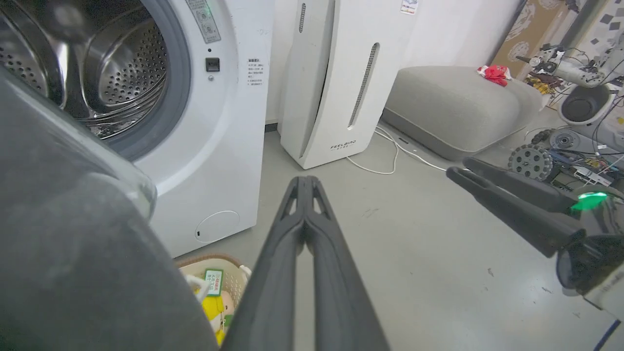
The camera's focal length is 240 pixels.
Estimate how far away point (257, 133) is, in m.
0.502
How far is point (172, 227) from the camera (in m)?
0.521
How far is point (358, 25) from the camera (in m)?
0.668
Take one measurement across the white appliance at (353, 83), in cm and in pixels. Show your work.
Physical size ≈ 39.9 cm
Edges: (286, 71), (390, 90)
Apparent size = √((390 - 286)² + (90 - 71)²) = 106 px
